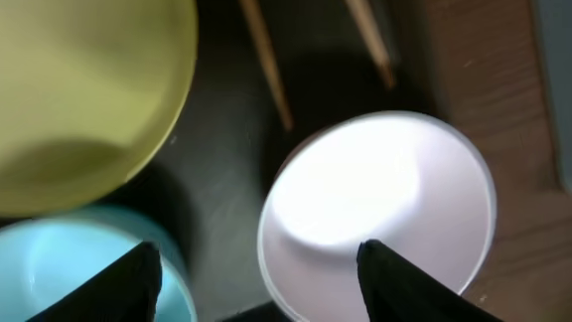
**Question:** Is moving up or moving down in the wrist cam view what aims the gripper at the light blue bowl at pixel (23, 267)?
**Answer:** down

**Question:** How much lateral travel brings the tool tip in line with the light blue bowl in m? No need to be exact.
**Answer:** left 0.13 metres

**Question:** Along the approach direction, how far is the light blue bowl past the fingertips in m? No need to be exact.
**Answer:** ~0.06 metres

